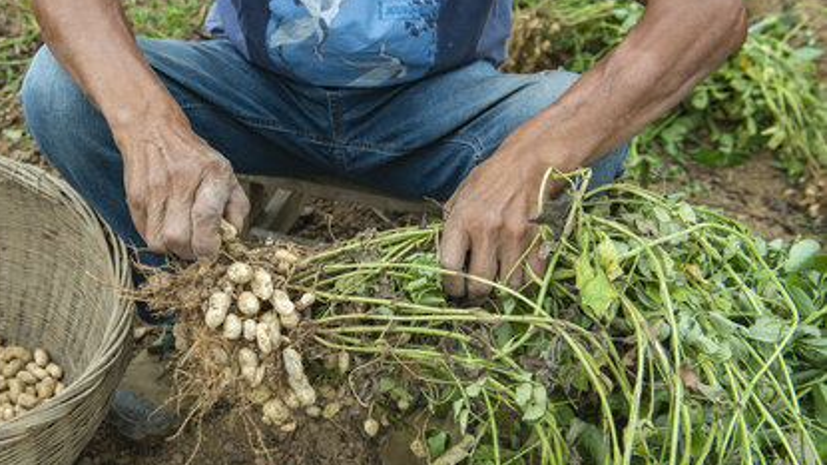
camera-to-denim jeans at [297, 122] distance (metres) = 1.30
